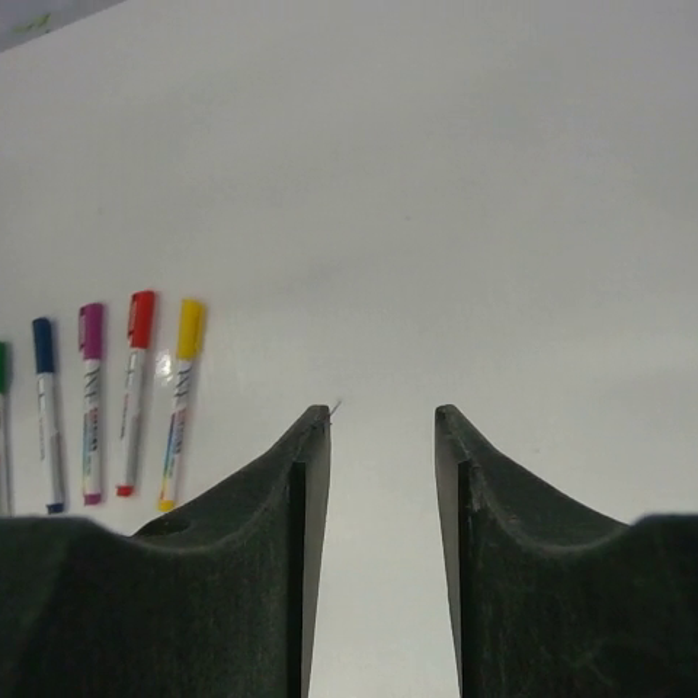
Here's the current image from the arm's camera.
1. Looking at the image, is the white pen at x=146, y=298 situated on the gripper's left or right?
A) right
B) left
B) left
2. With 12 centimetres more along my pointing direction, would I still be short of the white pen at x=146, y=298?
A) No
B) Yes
B) Yes
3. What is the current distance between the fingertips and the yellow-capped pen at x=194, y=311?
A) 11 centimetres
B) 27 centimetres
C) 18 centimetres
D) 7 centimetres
B) 27 centimetres
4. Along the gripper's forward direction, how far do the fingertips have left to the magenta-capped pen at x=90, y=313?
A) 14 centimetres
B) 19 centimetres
B) 19 centimetres
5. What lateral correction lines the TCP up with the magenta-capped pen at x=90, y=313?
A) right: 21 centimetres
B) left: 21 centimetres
B) left: 21 centimetres
